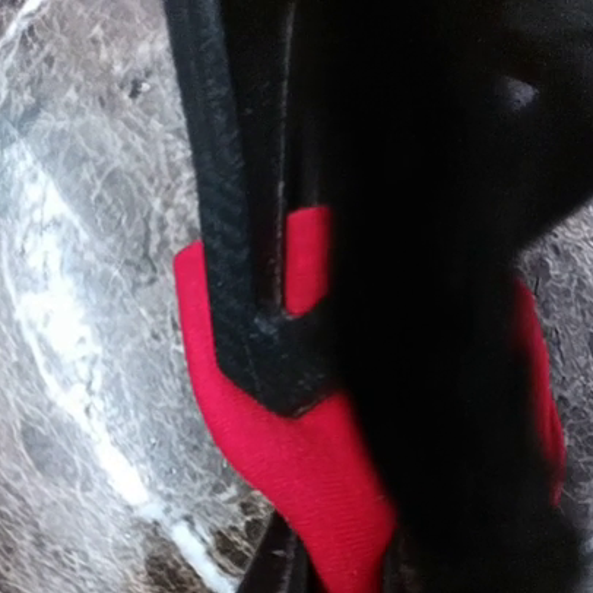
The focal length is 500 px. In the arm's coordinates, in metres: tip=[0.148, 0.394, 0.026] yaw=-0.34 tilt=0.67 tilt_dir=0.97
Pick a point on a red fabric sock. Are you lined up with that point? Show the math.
Red fabric sock: pixel (307, 462)
Where the gripper would land if it went straight down: (342, 521)
Gap right in the picture ≈ -0.006 m
Gap up in the picture ≈ 0.012 m
Picture right, in the arm's axes = (cos(yaw), sin(yaw)) = (cos(-0.34), sin(-0.34)) = (0.943, -0.333)
Picture up, in the arm's axes = (-sin(yaw), cos(yaw)) = (0.333, 0.943)
Move = gap right × picture right + gap up × picture up = -0.006 × (0.943, -0.333) + 0.012 × (0.333, 0.943) = (-0.002, 0.013) m
New position = tip + move = (0.148, 0.394) + (-0.002, 0.013) = (0.146, 0.407) m
Length of the move = √((-0.002)² + 0.013²) = 0.013 m
Lined up (within 0.02 m)? 0.013 < 0.02, so yes
